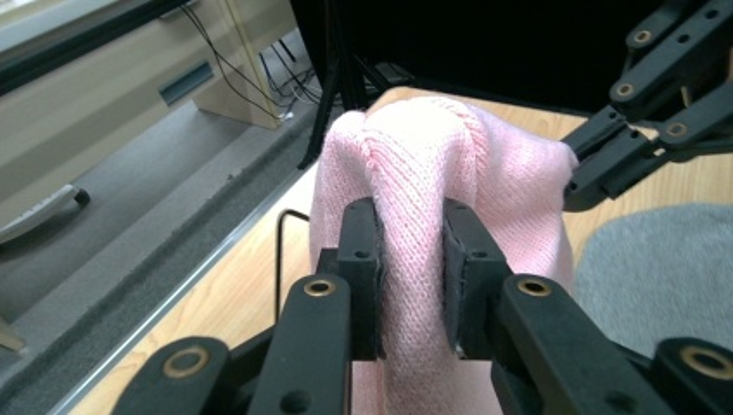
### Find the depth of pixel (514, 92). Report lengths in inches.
51.5 in

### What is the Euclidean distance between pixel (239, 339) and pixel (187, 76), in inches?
47.3 in

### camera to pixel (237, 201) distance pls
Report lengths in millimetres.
1372 mm

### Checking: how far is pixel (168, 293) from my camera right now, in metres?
1.144 m

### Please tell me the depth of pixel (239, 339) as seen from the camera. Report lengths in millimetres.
350 mm

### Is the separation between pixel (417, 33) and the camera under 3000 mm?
Yes

